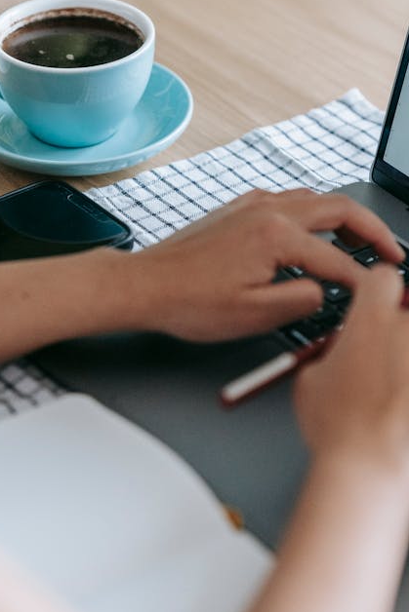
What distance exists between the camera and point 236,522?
23.7 inches

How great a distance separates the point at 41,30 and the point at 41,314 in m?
0.30

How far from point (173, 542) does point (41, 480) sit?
8 cm

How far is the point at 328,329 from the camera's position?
2.32 ft

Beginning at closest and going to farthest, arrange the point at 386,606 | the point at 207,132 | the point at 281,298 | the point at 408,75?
the point at 386,606 → the point at 281,298 → the point at 408,75 → the point at 207,132

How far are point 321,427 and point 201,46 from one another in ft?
1.88

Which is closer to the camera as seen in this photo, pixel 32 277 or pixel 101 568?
pixel 101 568

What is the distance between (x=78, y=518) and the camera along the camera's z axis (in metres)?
0.59

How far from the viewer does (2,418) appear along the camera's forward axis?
2.18 feet

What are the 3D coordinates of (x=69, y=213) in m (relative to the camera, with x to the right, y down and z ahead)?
(-0.09, -0.06, 0.82)

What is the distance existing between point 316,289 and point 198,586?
0.19 meters

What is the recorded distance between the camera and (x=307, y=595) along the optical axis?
0.50m

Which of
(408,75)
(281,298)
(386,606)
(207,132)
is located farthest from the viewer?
(207,132)

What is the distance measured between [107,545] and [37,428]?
9 centimetres

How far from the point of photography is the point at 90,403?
0.66m

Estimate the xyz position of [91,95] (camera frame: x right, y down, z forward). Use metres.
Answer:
(-0.08, -0.15, 0.86)

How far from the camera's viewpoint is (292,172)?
2.99ft

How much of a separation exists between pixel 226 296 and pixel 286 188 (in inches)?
9.1

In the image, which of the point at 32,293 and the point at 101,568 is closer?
the point at 101,568

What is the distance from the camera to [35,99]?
868 millimetres

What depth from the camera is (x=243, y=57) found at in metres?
1.06

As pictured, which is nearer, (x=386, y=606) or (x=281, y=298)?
(x=386, y=606)

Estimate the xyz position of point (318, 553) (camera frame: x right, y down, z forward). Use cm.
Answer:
(5, 10, 52)
